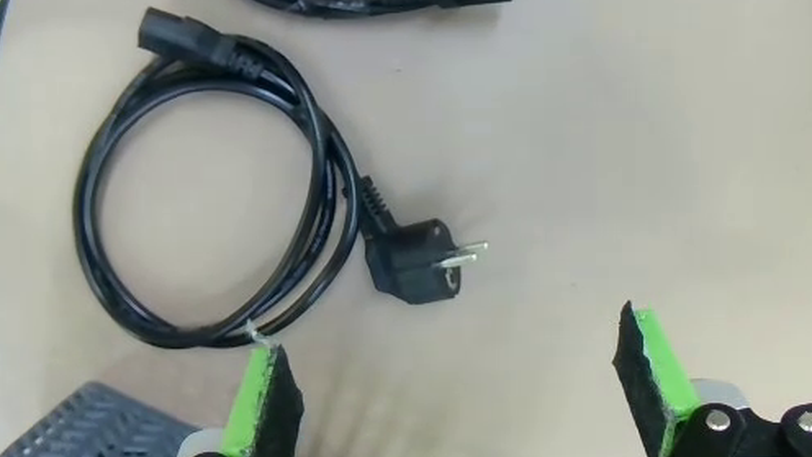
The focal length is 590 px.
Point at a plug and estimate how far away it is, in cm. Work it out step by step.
Position in the image: (416, 261)
Opposite edges: (361, 227), (460, 282)
Apparent span = √((460 - 361)² + (282 - 227)²) = 113 px
Actual span ≈ 5.3 cm
Distance from the camera = focal length × actual span / apparent span = 590 × 5.3 / 113 = 27.7 cm
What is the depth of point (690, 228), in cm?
29.6
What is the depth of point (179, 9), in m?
0.258
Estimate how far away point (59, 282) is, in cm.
28.1
